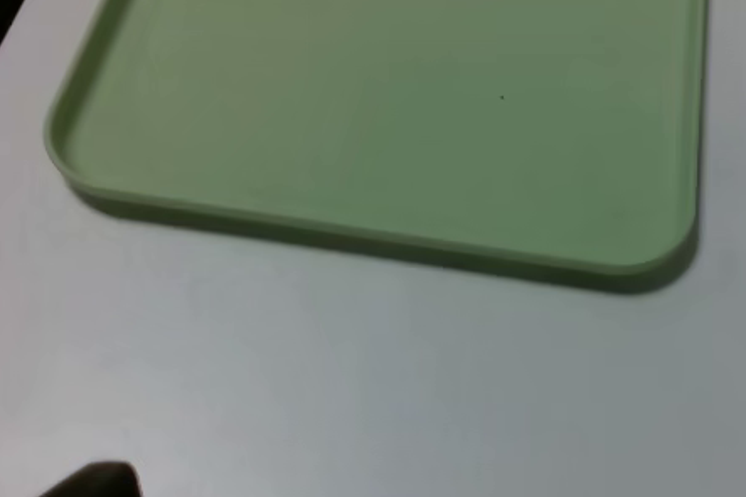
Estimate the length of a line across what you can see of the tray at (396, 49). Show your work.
Real size ≈ 26.0 cm
Opposite edges: (81, 53), (703, 79)
Size in pixels = √((703 − 81)² + (79 − 53)²) = 623 px
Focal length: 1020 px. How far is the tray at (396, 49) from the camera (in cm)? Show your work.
Distance from the camera = focal length × real size ÷ size in pixels = 1020 × 26.0 ÷ 623 = 42.6 cm
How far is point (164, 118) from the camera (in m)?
0.417
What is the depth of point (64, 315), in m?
0.372
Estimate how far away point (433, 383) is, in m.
0.368
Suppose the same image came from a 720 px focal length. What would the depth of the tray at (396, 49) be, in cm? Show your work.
Distance from the camera = focal length × real size ÷ size in pixels = 720 × 26.0 ÷ 623 = 30.0 cm
